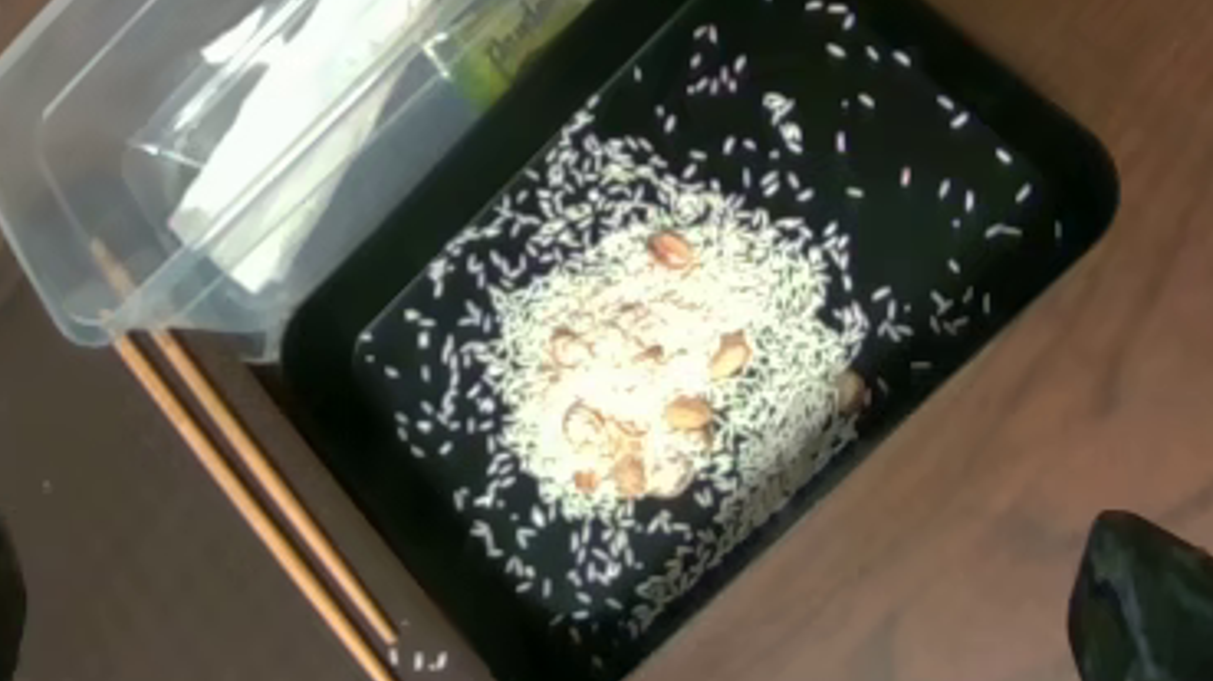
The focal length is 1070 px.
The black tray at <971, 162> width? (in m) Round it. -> 0.19 m.
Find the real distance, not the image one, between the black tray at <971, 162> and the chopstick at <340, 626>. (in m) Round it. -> 0.30 m.
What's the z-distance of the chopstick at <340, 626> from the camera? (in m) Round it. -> 0.43 m.
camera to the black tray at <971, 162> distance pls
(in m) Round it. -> 0.38 m.
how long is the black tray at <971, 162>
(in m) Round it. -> 0.29 m.
